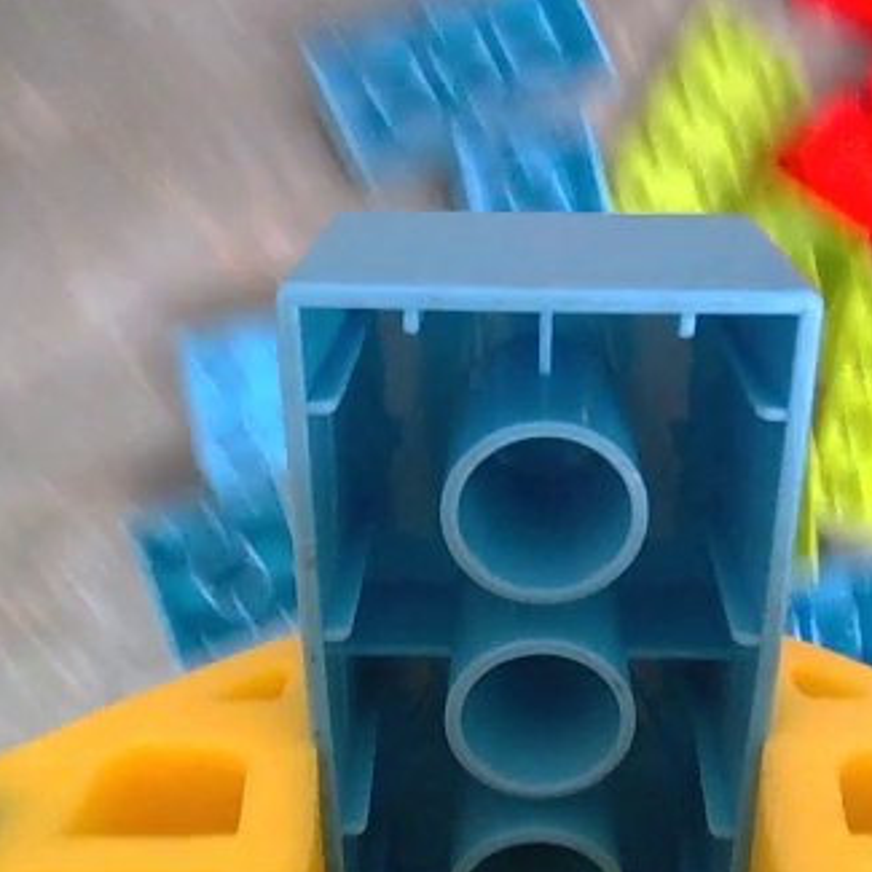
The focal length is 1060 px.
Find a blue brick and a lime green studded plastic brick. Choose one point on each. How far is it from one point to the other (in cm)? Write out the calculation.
Blue brick: at (548, 406), depth ≈ 7.0 cm
Lime green studded plastic brick: at (723, 103), depth ≈ 26.6 cm
Offset in the image plane ≈ 7.5 cm
Depth offset = 26.6 - 7.0 = 19.6 cm
Total distance = √(offset in the image plane² + depth offset²) = √(7.5² + 19.6²) = 21.0 cm
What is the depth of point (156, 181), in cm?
23.9
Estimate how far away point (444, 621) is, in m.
0.08
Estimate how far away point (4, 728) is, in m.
0.22
